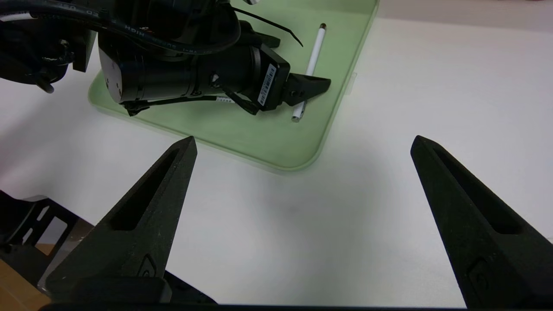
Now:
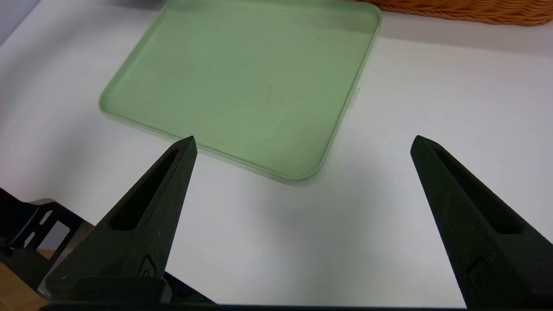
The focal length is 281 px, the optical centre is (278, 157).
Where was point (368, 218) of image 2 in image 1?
[367, 208]
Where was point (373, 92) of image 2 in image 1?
[371, 77]
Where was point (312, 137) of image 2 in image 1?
[308, 126]
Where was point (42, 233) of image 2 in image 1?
[40, 229]
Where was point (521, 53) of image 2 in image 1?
[527, 31]
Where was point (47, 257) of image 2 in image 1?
[46, 253]
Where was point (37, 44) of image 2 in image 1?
hidden
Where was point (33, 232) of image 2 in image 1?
[30, 228]
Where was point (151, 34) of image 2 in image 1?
hidden
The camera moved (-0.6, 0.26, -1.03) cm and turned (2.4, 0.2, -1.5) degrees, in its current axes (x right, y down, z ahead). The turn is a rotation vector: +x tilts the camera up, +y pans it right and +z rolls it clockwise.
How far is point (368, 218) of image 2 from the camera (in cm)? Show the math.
In image 1: (367, 208)
Lens distortion: small
Corrected for the turn = (367, 208) rotated by (-2.4, -0.2, 1.5) degrees = (365, 223)
Shift in y = 223 - 218 = 5 px, too small to triangulate
Depth: about 27.6 cm
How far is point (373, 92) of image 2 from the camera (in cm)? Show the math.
In image 1: (371, 77)
Lens distortion: small
Corrected for the turn = (371, 77) rotated by (-2.4, -0.2, 1.5) degrees = (371, 92)
Shift in x = 371 - 373 = -2 px, too small to triangulate
Depth: about 33.1 cm
